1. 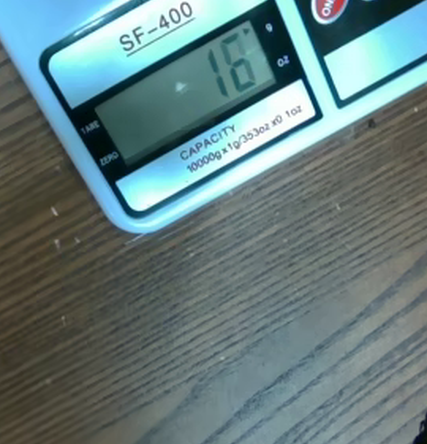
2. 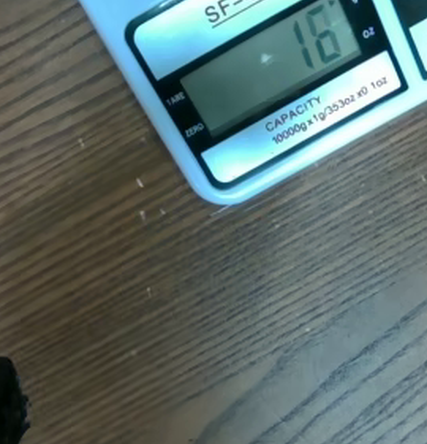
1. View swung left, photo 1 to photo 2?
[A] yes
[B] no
A
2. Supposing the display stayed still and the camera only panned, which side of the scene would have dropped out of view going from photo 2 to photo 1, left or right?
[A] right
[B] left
B
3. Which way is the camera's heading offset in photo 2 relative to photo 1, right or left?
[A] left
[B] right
A
